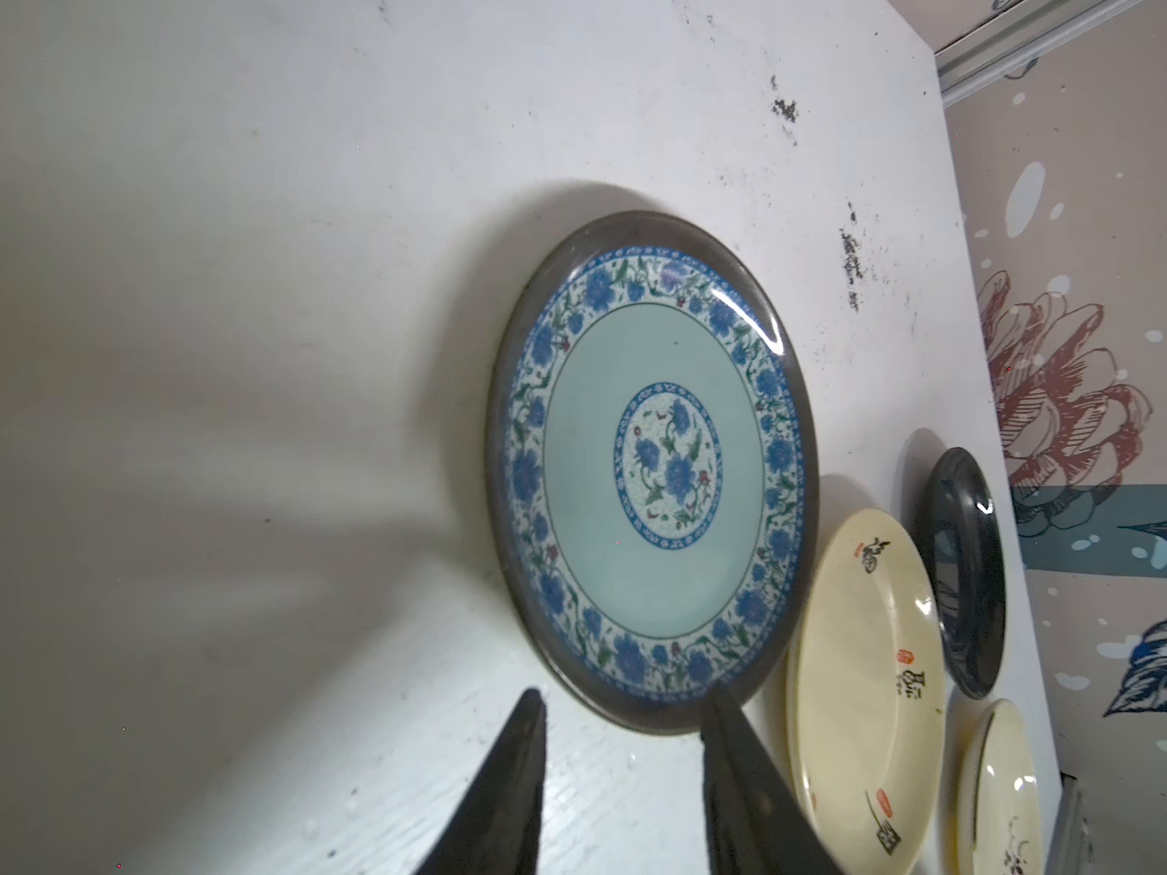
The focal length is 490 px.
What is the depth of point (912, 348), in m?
0.355
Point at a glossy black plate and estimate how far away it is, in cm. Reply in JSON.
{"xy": [958, 533], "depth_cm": 34.7}
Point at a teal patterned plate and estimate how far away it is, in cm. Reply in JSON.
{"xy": [652, 435], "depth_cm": 17.1}
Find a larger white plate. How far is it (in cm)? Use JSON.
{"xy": [866, 703], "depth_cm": 24.8}
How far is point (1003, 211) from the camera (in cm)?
51.3
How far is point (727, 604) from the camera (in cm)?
18.3
